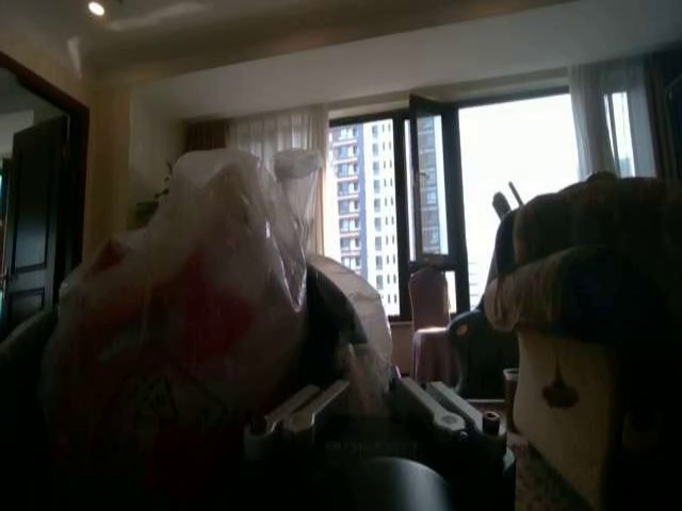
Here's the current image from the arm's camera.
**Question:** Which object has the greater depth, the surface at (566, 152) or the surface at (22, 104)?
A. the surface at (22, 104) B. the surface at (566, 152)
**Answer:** B.

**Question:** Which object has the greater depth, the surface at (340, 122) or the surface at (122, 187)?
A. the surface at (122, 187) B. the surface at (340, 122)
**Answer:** B.

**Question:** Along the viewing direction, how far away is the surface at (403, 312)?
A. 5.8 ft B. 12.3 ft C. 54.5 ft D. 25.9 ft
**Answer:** B.

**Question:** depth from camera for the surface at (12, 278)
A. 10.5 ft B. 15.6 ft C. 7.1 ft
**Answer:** A.

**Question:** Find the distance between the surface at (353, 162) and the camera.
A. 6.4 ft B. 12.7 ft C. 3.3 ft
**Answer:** B.

